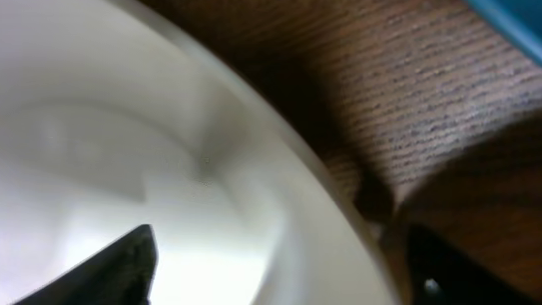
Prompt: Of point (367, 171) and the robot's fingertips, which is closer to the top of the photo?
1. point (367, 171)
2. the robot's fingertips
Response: 1. point (367, 171)

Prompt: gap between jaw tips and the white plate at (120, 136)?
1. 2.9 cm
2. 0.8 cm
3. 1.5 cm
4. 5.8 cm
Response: 4. 5.8 cm

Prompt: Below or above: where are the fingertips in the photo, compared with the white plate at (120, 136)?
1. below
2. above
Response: 1. below

